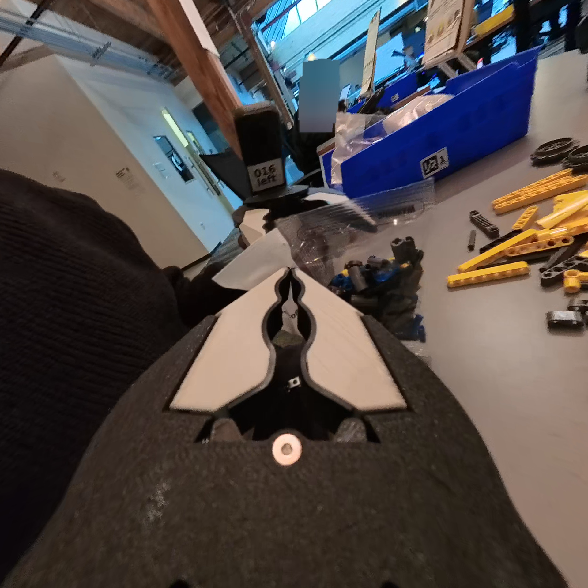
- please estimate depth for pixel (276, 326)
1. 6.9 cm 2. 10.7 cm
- 2.
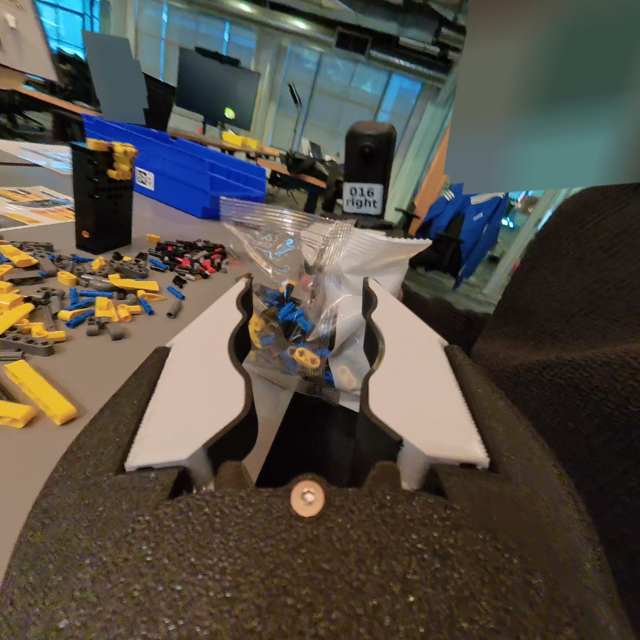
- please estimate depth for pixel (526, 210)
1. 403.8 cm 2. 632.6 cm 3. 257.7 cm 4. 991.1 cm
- 1.
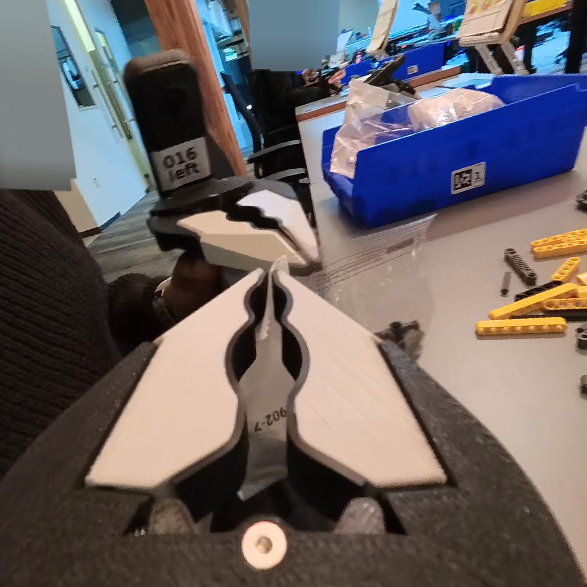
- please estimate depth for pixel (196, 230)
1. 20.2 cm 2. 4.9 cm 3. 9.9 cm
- 1.
